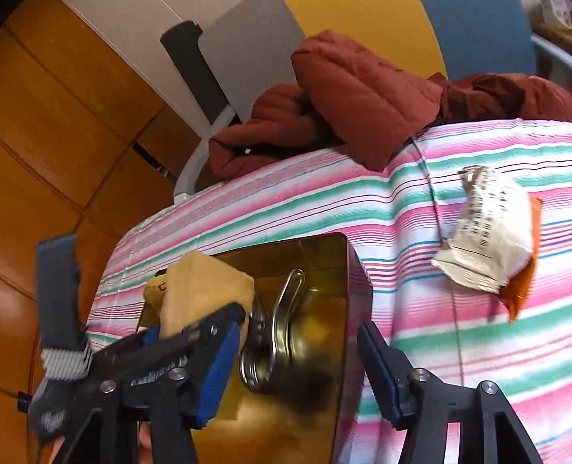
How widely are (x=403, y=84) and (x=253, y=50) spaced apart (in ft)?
2.013

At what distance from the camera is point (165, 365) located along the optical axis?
3.77 inches

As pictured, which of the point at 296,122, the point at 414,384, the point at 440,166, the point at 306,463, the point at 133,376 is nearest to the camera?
the point at 414,384

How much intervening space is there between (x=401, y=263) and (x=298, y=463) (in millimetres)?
190

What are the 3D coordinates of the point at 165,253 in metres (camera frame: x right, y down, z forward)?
(-0.228, 0.035, 0.430)

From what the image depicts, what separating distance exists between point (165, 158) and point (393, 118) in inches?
45.89

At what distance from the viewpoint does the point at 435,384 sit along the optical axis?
61 mm

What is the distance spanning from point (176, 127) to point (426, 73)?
1.207 meters

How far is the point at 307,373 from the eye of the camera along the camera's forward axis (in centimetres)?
17.7

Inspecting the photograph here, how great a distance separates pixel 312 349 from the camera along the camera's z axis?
0.612ft

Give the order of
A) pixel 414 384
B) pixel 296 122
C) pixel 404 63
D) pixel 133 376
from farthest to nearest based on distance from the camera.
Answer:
pixel 404 63 > pixel 296 122 > pixel 133 376 > pixel 414 384

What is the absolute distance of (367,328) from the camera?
0.104 meters

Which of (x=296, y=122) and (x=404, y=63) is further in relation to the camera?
(x=404, y=63)

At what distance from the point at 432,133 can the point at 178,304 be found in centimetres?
32.6

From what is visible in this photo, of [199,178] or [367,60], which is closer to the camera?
[367,60]

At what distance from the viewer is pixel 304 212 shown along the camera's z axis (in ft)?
0.945

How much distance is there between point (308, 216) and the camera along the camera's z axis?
28.2cm

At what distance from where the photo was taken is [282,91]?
40.9 cm

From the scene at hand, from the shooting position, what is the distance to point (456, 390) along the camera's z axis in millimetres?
58

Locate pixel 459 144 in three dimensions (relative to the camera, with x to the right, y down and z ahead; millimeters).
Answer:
(198, -108, 226)

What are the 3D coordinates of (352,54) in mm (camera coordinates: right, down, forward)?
(82, -233, 255)

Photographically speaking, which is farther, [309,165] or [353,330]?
[309,165]

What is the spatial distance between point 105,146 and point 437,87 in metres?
1.149
